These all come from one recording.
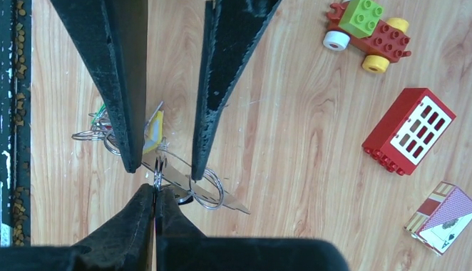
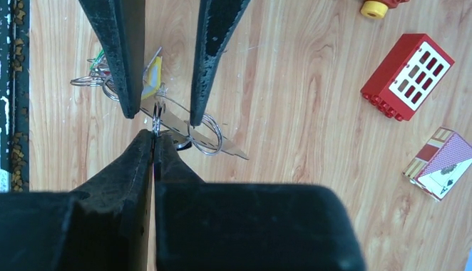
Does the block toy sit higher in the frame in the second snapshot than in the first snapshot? Yes
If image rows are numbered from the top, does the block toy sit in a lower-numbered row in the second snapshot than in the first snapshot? Yes
